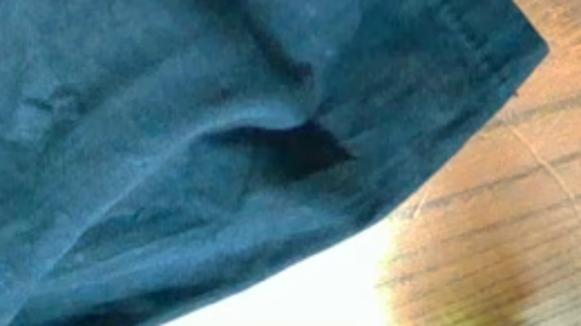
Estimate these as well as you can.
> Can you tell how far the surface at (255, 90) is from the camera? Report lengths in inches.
7.7 inches.
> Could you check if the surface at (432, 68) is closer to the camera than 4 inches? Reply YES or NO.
NO.
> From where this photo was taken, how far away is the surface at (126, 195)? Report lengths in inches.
8.2 inches.
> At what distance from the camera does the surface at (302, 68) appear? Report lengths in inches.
7.7 inches.
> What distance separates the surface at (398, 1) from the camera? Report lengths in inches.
7.4 inches.
